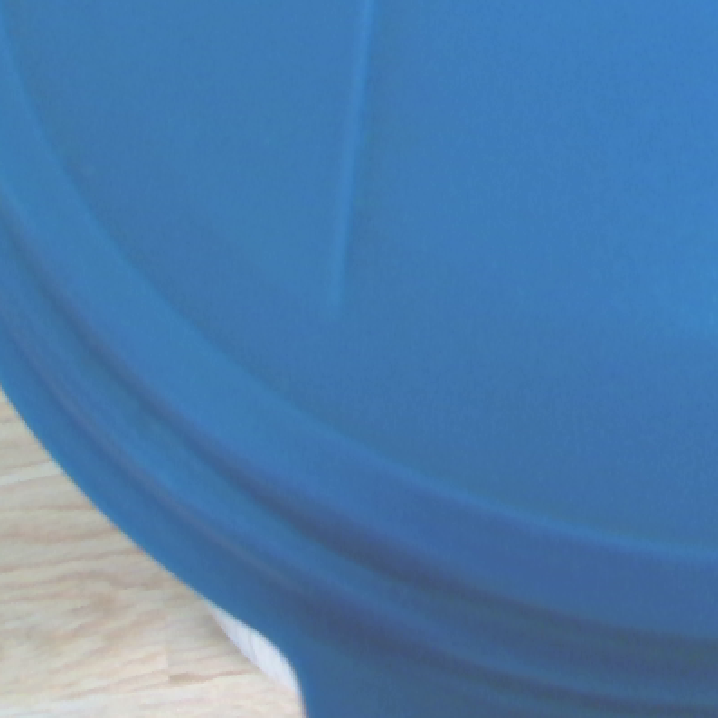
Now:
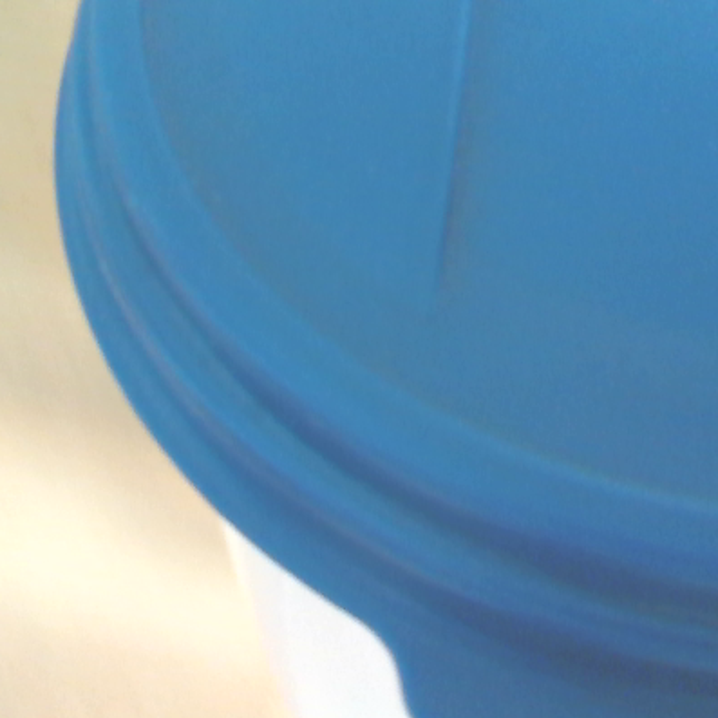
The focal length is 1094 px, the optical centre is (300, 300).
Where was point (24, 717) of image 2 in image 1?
out of view
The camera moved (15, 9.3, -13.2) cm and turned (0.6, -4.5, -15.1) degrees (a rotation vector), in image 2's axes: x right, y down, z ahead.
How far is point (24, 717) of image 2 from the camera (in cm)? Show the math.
Same point in image 1: out of view, so can't triangulate
Depth ≈ 34.1 cm
